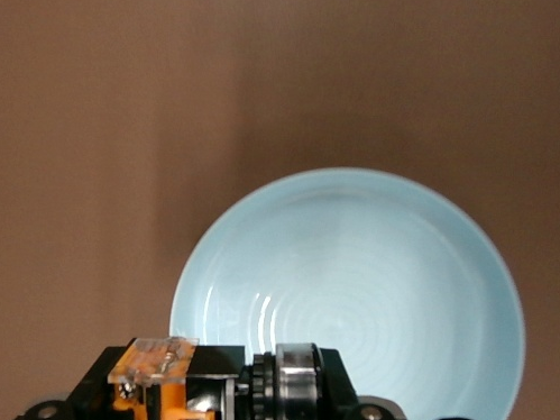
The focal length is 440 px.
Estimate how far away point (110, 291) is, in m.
0.262
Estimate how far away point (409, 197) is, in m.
0.229
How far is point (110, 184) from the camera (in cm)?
25.9
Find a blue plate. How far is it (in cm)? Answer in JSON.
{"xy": [355, 262], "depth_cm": 24.0}
